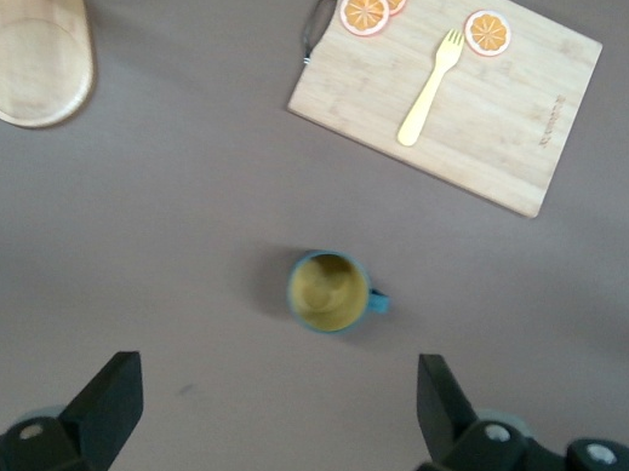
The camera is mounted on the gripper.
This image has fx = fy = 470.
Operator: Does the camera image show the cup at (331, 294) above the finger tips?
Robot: Yes.
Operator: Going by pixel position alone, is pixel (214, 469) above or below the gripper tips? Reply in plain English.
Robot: In the image, pixel (214, 469) is below the gripper tips.
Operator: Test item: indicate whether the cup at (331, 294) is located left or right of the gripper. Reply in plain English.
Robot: That's right.
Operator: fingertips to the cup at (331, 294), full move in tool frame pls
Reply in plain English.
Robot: It's 0.036 m to the right, 0.079 m down and 0.383 m forward in the gripper's frame.
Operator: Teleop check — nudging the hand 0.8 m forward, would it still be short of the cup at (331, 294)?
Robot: No
